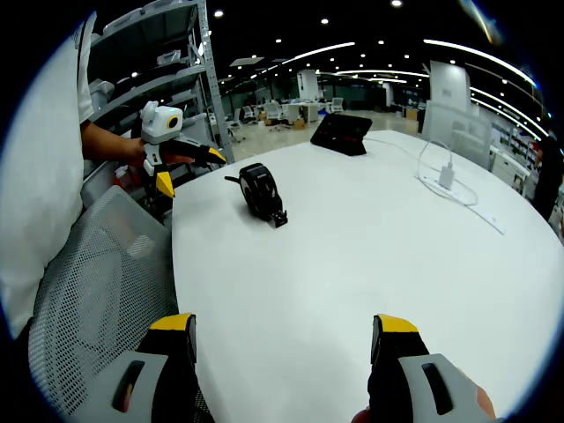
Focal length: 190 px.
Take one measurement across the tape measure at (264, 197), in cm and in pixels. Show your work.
Real size ≈ 12.2 cm
Edge pixels: (242, 168), (284, 223)
Size in pixels = sqrt((284 - 242)^2 + (223 - 168)^2) = 69 px
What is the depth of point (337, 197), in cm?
35.0
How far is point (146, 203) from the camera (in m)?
0.977
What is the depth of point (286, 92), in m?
4.910
